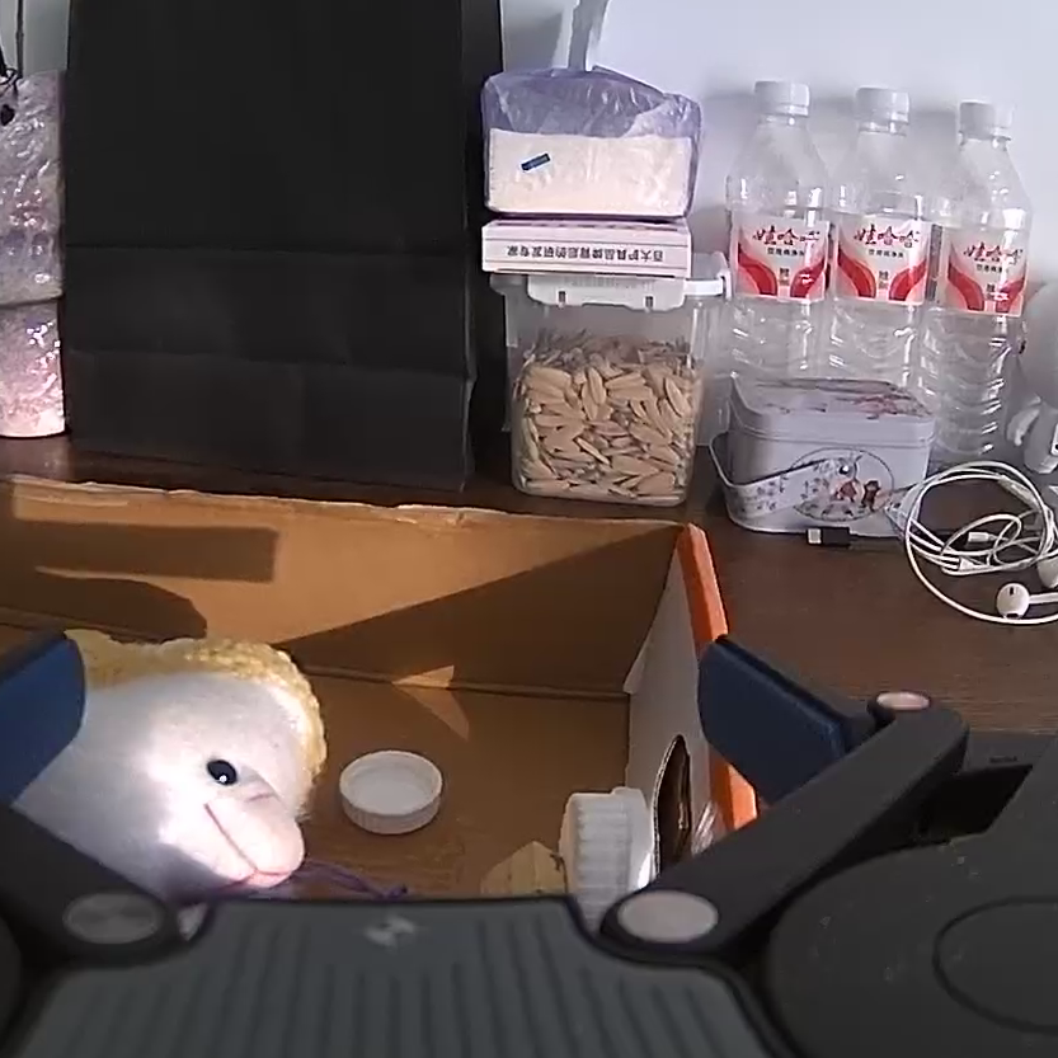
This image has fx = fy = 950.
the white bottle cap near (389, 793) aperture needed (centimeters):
3
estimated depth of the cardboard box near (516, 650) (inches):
13
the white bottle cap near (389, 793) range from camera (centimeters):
26
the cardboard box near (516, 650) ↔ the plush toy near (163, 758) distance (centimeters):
17
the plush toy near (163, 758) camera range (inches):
7
